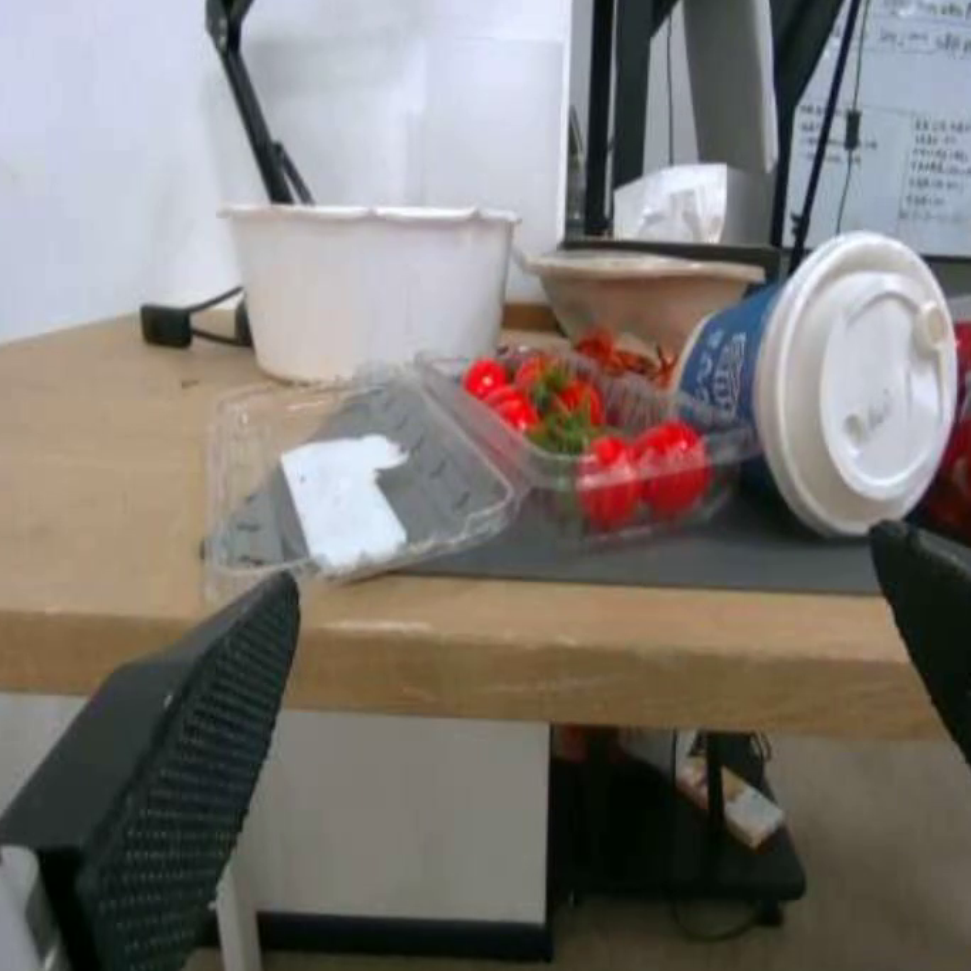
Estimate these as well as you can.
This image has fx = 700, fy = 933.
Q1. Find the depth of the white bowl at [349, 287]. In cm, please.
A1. 44.5 cm

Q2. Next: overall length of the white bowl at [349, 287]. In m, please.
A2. 0.178 m

